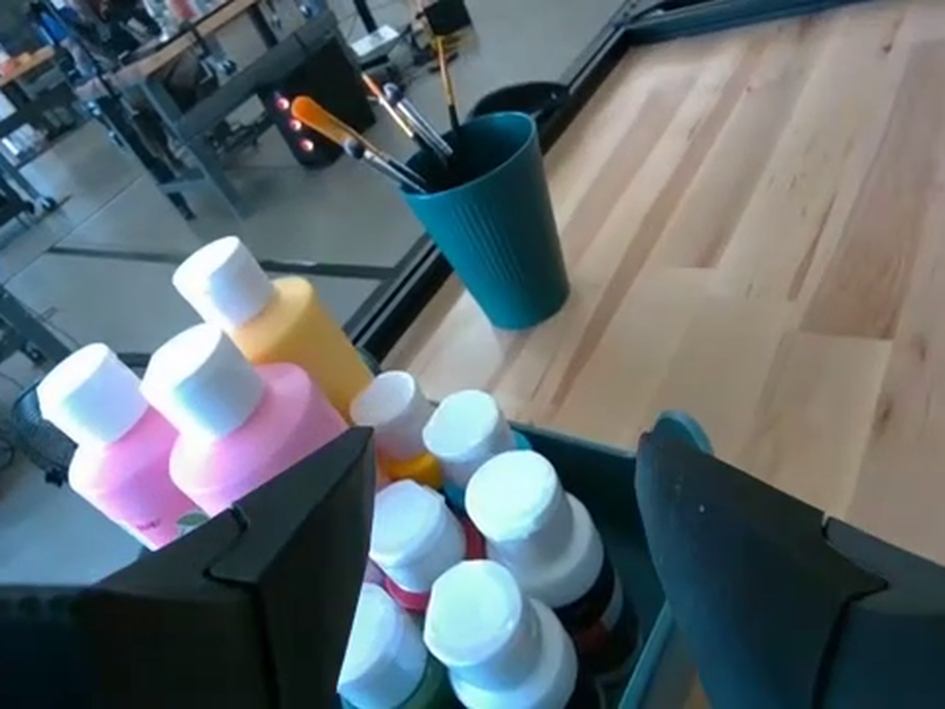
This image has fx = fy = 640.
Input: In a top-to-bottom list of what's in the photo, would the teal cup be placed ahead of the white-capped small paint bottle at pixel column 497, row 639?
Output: Yes
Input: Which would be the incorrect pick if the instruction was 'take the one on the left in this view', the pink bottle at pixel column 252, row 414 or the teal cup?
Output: The teal cup
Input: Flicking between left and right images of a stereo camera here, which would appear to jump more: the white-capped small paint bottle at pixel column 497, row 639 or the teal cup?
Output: The white-capped small paint bottle
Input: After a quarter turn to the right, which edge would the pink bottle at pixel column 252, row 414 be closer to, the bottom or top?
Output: Top
